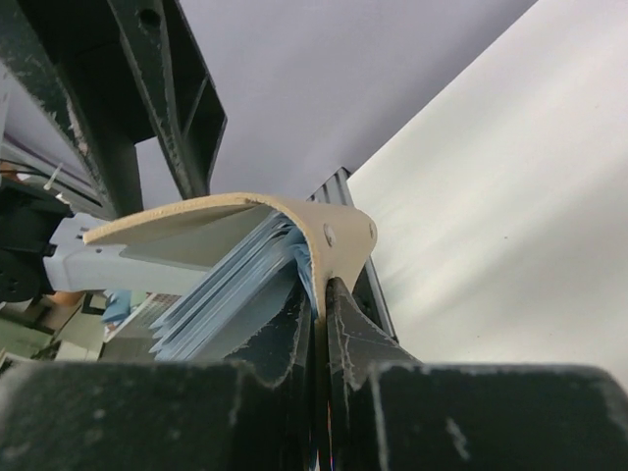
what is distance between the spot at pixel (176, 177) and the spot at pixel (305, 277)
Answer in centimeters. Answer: 7.9
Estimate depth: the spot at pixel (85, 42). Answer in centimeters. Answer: 17.8
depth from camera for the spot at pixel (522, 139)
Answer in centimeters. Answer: 45.6
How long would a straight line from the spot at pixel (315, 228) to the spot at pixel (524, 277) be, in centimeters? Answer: 31.9
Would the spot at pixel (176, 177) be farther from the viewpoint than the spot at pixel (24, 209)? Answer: No.
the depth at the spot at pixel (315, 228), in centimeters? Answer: 12.1
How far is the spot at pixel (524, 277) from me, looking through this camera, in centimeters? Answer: 37.4
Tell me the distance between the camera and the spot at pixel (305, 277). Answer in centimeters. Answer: 12.0
